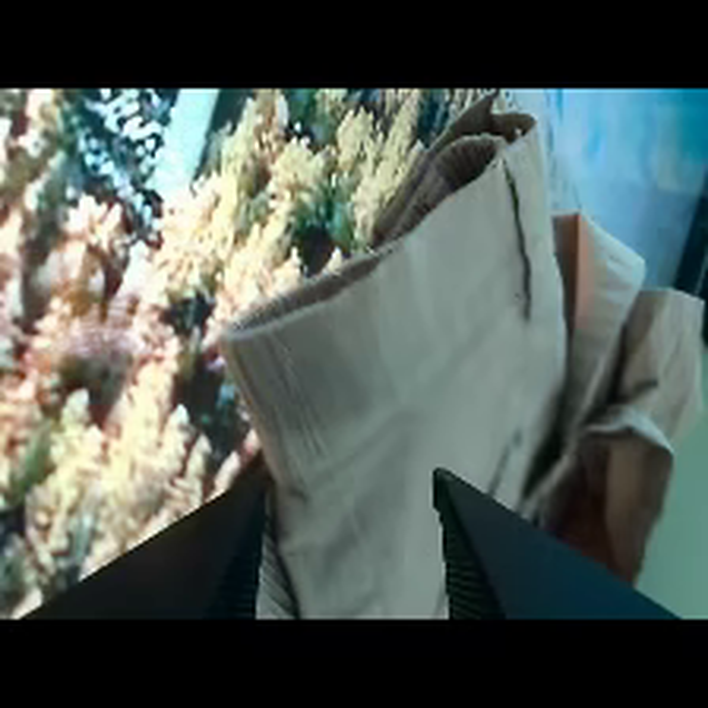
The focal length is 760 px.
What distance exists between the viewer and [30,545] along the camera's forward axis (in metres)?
0.15

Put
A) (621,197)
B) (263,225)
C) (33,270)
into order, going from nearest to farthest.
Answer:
1. (33,270)
2. (263,225)
3. (621,197)

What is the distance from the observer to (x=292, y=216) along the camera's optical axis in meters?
0.21

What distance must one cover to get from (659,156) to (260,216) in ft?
1.84

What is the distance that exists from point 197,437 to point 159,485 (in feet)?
0.05

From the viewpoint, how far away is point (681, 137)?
71.9cm

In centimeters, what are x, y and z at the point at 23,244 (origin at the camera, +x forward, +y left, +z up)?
(14.0, 5.6, 2.2)

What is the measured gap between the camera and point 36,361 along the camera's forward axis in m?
0.15

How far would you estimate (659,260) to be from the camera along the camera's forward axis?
762 mm

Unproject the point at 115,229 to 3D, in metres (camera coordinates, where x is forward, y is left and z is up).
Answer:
(0.157, 0.045, 0.029)

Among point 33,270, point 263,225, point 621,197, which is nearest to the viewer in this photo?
point 33,270

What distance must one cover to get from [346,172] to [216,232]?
0.06m

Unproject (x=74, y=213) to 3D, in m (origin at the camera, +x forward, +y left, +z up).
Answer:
(0.148, 0.050, 0.030)

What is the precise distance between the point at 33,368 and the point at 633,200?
1.853 feet

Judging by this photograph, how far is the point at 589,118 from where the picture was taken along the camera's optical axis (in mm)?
455

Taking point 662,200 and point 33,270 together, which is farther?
point 662,200

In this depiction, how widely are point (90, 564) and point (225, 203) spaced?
0.09m

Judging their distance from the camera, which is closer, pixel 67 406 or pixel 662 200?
pixel 67 406

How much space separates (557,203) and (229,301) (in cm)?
30.7

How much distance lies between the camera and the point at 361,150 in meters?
0.24

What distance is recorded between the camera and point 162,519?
0.19m

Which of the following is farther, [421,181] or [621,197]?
[621,197]

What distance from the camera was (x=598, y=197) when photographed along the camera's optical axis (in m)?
0.52
